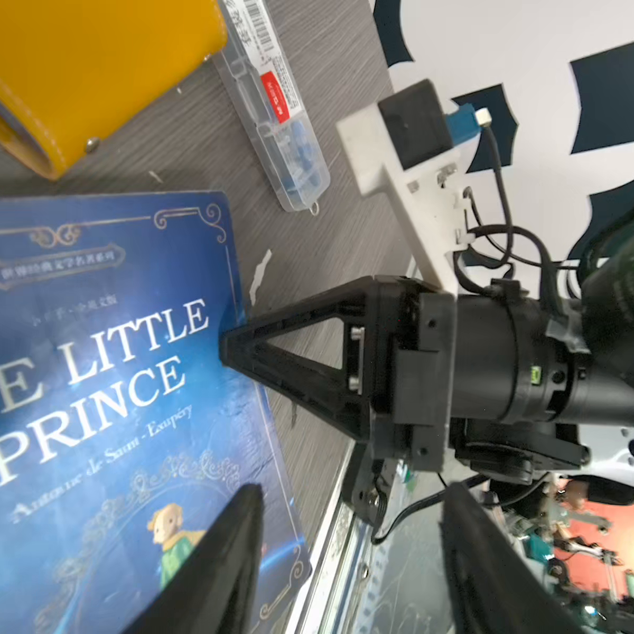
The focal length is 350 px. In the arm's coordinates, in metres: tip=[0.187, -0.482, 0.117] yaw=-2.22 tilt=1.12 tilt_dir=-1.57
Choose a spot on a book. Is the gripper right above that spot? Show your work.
Book: at (52, 437)
Spot straight below the gripper: (150, 457)
Error right in the picture ≈ -0.032 m
Error up in the picture ≈ 0.013 m
Picture right, in the arm's axes = (cos(yaw), sin(yaw)) = (cos(-2.22), sin(-2.22)) = (-0.605, -0.797)
Picture up, in the arm's axes = (-sin(yaw), cos(yaw)) = (0.797, -0.605)
Move = error right × picture right + error up × picture up = -0.032 × (-0.605, -0.797) + 0.013 × (0.797, -0.605) = (0.030, 0.018) m
Goal = tip + move = (0.187, -0.482) + (0.030, 0.018) = (0.217, -0.464) m
Distance to move = √(0.030² + 0.018²) = 0.035 m
Lined up (within 0.02 m)? 0.035 ≥ 0.02, so no
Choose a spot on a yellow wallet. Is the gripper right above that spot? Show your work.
Yellow wallet: at (52, 69)
Spot straight below the gripper: (150, 457)
Error right in the picture ≈ -0.045 m
Error up in the picture ≈ 0.118 m
Picture right, in the arm's axes = (cos(yaw), sin(yaw)) = (cos(-2.22), sin(-2.22)) = (-0.605, -0.797)
Picture up, in the arm's axes = (-sin(yaw), cos(yaw)) = (0.797, -0.605)
Move = error right × picture right + error up × picture up = -0.045 × (-0.605, -0.797) + 0.118 × (0.797, -0.605) = (0.121, -0.036) m
Goal = tip + move = (0.187, -0.482) + (0.121, -0.036) = (0.308, -0.518) m
Distance to move = √(0.121² + (-0.036)²) = 0.126 m
Lined up (within 0.02 m)? 0.126 ≥ 0.02, so no
